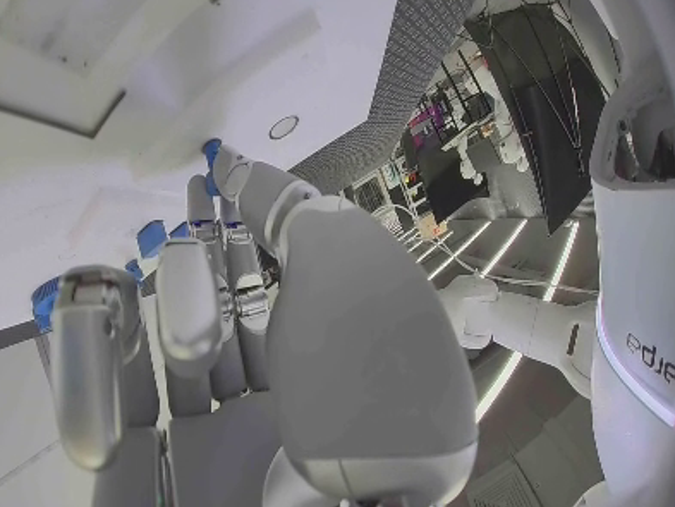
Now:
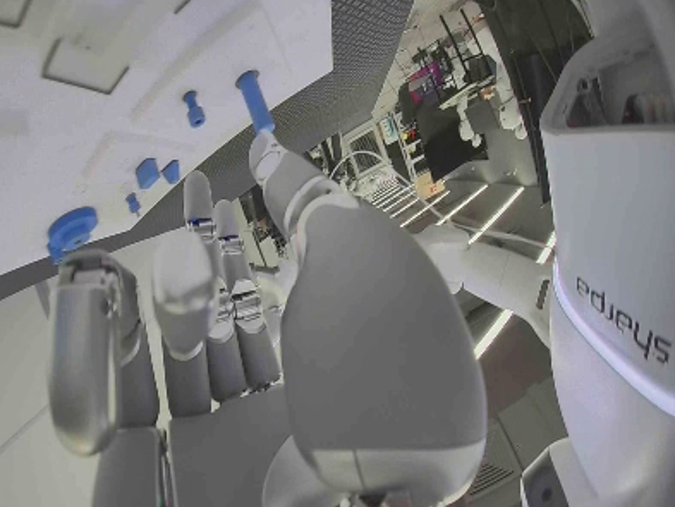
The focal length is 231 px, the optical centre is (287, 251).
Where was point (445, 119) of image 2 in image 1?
[447, 160]
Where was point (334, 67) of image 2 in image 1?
[368, 117]
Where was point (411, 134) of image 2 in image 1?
[412, 178]
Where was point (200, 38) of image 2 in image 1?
[233, 64]
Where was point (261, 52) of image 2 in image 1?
[304, 94]
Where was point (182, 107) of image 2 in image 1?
[199, 159]
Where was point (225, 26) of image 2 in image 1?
[269, 51]
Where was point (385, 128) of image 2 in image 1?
[387, 173]
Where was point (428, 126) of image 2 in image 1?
[430, 168]
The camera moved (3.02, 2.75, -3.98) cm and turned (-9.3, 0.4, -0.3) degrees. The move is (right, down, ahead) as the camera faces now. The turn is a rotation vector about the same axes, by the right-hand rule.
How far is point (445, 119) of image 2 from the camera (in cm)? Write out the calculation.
In image 1: (447, 160)
Lens distortion: too large to triangulate
Depth ≈ 216.9 cm
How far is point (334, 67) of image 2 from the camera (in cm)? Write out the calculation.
In image 1: (368, 117)
Lens distortion: too large to triangulate
Depth ≈ 24.8 cm
